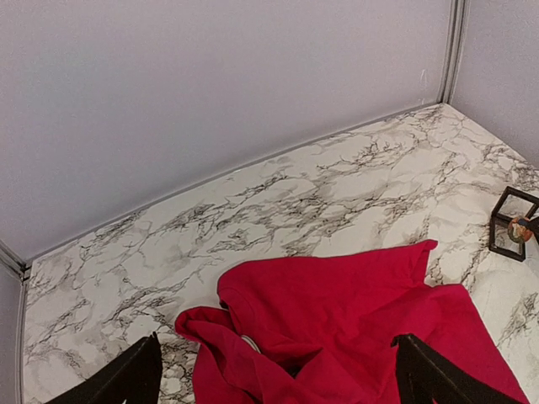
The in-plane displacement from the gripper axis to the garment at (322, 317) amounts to 5.8cm right and 17.5cm down.
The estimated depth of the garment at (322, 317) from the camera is 33.1cm.
